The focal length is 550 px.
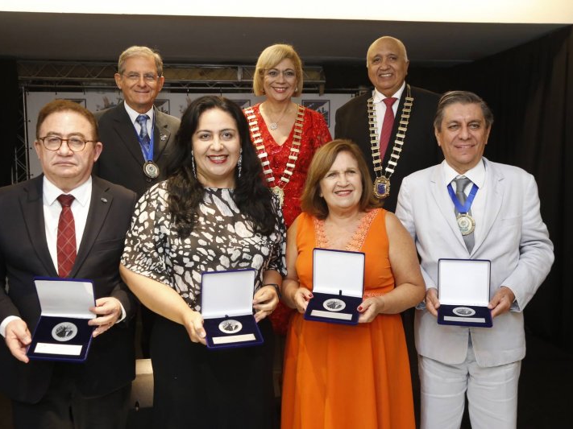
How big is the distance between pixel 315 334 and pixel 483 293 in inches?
26.1

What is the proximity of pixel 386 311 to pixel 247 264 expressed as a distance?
22.4 inches

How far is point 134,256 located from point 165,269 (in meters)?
0.13

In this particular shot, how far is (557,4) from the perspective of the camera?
478 cm

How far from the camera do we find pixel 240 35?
552cm

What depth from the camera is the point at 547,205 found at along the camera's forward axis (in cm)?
519

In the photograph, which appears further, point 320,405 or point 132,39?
point 132,39

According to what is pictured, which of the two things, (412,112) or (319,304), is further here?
(412,112)

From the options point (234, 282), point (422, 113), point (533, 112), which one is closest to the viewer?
point (234, 282)

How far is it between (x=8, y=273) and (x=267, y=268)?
96 cm

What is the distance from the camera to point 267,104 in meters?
3.19

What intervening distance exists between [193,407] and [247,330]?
385 millimetres

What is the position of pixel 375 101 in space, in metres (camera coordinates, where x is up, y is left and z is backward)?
(0.68, -0.53, -3.30)

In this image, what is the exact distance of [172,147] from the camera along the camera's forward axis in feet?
6.93

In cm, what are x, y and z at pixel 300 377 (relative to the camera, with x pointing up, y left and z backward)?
(-65, -5, -221)

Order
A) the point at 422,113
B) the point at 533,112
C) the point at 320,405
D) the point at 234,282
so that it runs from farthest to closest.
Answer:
the point at 533,112, the point at 422,113, the point at 320,405, the point at 234,282

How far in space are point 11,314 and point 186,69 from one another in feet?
18.4

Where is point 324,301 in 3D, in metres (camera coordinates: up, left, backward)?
(-0.32, -0.14, -2.04)

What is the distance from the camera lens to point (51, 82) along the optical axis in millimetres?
6805

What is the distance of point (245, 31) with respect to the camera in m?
5.31

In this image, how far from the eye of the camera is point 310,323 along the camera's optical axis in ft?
7.30

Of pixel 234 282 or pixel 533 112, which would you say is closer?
pixel 234 282

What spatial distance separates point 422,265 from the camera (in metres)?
2.35
